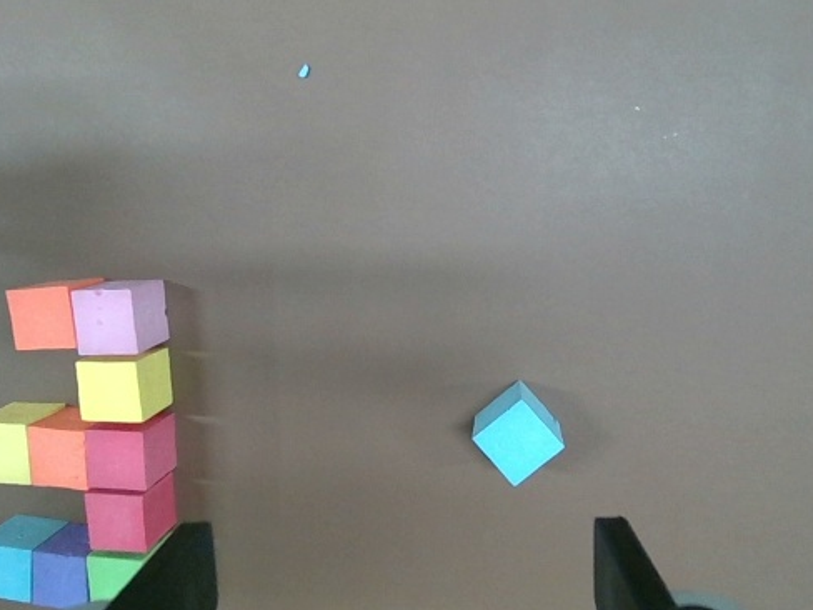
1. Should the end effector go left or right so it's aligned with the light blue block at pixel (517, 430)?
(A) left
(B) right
B
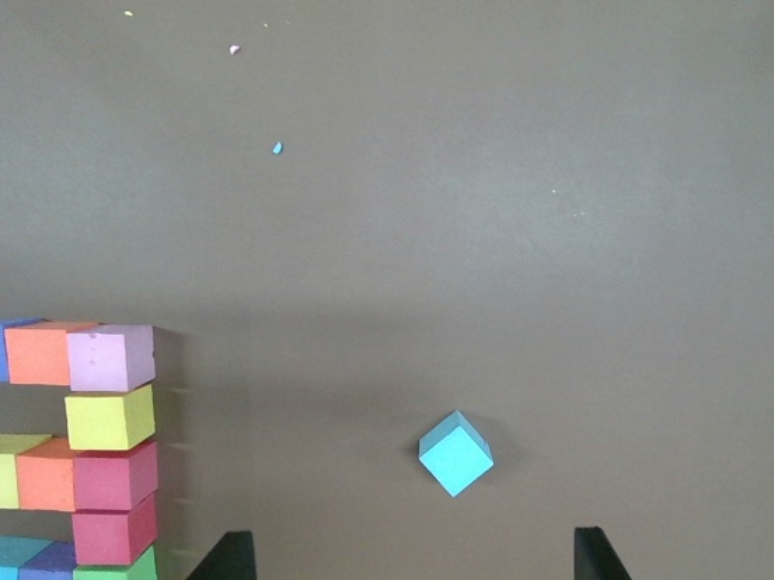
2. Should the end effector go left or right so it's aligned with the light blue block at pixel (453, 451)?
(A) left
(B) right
B
